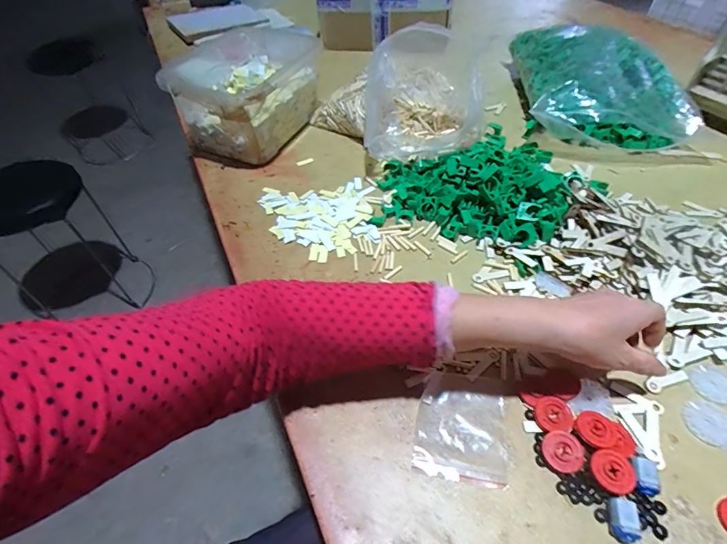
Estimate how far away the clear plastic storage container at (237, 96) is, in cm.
66.5
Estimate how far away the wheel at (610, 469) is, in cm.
32.1
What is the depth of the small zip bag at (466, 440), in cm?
35.3
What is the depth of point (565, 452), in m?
0.331
